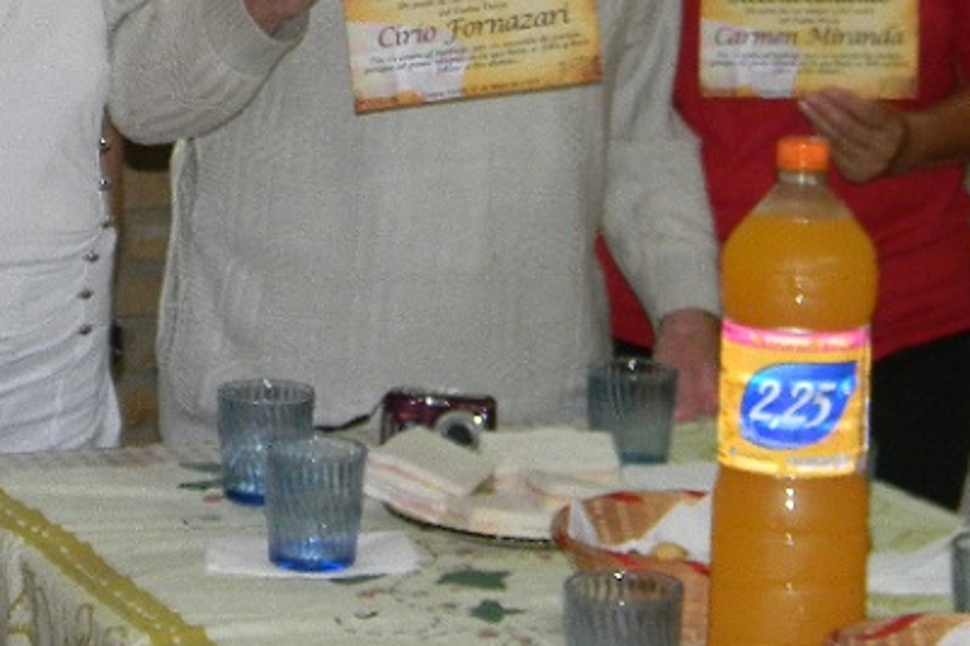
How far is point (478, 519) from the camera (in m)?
2.089
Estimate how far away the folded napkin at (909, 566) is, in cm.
201.7
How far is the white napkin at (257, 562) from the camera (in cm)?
199.7
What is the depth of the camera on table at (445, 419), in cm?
227.1
